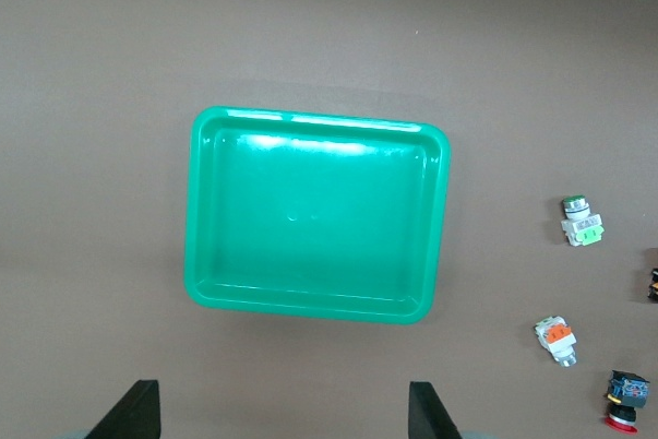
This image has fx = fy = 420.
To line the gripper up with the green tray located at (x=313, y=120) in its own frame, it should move 11 millimeters right and 168 millimeters up.
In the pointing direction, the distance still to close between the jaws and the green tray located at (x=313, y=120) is 383 millimeters.
